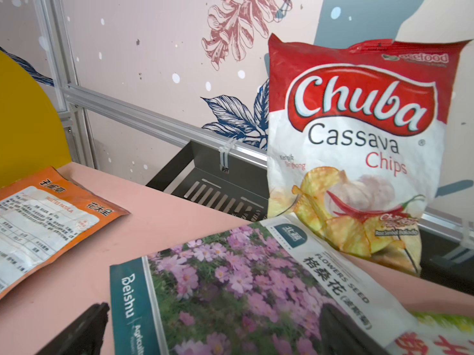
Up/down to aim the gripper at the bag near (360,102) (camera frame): Up.
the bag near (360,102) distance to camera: 19.9 centimeters.
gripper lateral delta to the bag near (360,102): Right: 13.6 centimeters.
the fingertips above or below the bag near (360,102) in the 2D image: Below.
